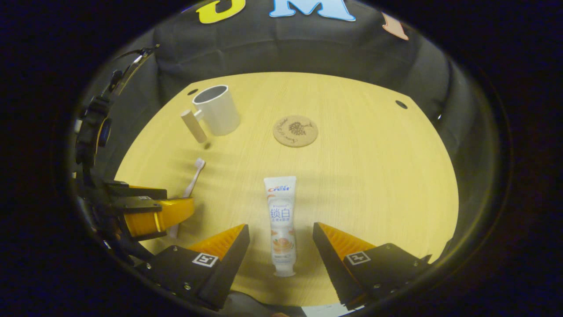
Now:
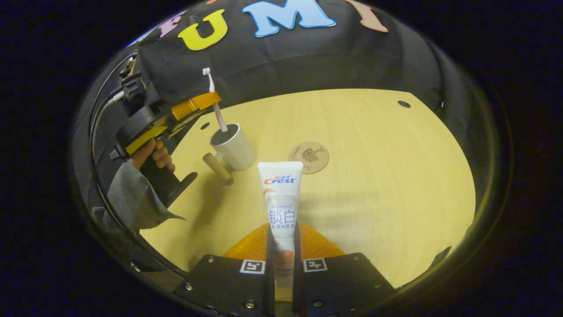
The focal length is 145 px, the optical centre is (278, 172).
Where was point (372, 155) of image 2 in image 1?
[363, 141]
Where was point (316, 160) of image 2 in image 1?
[303, 135]
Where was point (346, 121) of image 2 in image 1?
[340, 105]
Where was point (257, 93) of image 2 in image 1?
[254, 68]
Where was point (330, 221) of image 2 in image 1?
[310, 202]
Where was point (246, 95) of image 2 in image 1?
[241, 68]
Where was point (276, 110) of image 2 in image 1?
[269, 84]
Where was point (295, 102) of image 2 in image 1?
[291, 80]
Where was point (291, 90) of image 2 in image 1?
[289, 69]
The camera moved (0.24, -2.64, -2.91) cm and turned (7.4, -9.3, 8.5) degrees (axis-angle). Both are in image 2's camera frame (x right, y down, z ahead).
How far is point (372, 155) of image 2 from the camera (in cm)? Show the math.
Match in image 1: (363, 141)
Lens distortion: too large to triangulate
Depth by eye ~ 26.5 cm
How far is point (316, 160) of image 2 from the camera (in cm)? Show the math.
Match in image 1: (303, 135)
Lens distortion: too large to triangulate
Depth by eye ~ 29.7 cm
